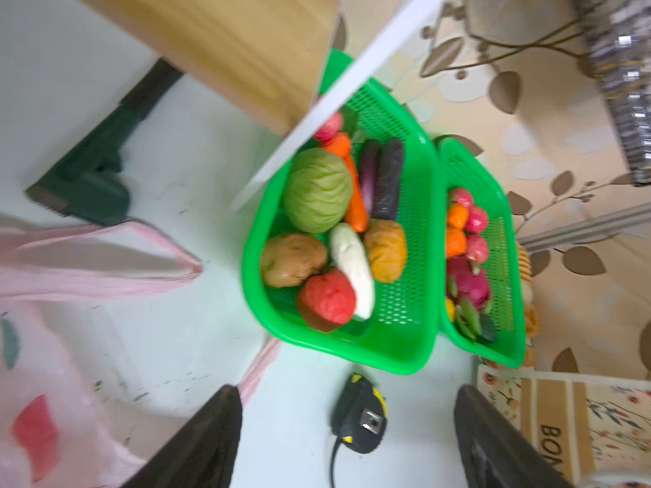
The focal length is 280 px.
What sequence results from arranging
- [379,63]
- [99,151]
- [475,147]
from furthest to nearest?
1. [475,147]
2. [99,151]
3. [379,63]

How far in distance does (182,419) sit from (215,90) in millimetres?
269

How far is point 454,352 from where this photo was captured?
0.526 m

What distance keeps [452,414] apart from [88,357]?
51.6 centimetres

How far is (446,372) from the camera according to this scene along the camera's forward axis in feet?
1.643

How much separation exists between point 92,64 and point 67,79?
0.030 metres

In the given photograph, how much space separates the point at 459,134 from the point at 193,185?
479mm

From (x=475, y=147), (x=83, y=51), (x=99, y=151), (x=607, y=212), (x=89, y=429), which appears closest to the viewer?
(x=89, y=429)

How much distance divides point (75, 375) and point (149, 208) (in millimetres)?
146

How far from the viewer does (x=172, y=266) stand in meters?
0.303

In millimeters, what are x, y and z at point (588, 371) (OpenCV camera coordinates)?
(604, 273, 594)

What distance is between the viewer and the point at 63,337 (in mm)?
248

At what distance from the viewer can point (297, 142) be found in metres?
0.223

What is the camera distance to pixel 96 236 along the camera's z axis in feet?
0.903

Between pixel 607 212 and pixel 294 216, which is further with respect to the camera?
pixel 607 212

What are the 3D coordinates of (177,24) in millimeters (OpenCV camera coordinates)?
(-95, -134, 191)

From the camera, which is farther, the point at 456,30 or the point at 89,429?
the point at 456,30

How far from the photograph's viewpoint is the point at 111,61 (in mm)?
320

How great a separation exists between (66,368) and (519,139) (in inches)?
27.53

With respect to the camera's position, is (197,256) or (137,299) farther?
(197,256)

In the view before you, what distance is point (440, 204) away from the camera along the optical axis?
440 mm

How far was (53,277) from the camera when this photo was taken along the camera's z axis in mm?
254

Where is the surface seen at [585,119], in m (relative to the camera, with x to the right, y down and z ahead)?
(0.452, -0.202, 0.449)
